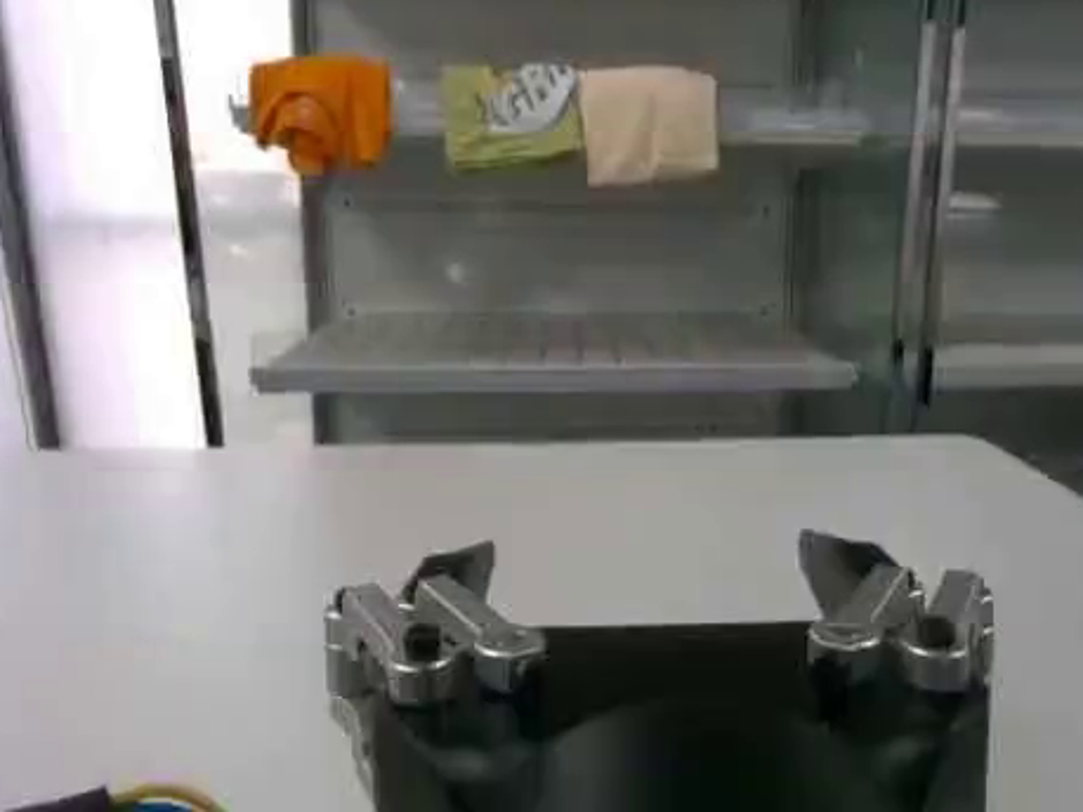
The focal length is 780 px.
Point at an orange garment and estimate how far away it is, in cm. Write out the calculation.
Location: (324, 109)
Edge pixels: (246, 114), (390, 114)
Size in the image = 390 − 246 = 144 px
Physical size ≈ 19.4 cm
Distance from the camera = focal length × physical size ÷ size in the image = 780 × 19.4 ÷ 144 = 105.1 cm
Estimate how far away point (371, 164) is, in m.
1.07
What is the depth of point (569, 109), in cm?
108.2
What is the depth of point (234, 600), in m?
0.39
